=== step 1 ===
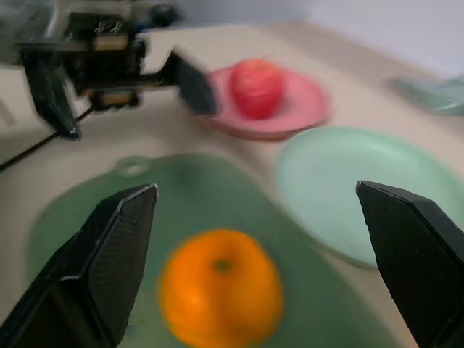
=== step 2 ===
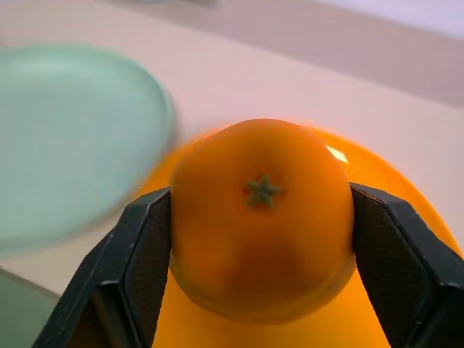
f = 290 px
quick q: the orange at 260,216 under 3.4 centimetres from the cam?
Nope
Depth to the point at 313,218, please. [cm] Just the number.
8.0
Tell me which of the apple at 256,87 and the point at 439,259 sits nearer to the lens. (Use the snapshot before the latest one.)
point at 439,259
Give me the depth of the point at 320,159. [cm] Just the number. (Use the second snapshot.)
8.7
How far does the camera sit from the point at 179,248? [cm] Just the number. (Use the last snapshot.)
8.7
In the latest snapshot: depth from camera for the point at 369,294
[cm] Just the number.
7.8
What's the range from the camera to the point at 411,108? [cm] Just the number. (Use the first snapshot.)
44.3
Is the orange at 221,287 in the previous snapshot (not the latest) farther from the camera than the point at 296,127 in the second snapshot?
Yep
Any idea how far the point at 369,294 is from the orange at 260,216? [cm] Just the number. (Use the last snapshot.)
3.7
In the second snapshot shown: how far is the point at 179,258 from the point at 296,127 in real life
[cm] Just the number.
5.6
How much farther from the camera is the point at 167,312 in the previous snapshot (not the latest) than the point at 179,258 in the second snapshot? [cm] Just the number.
8.3
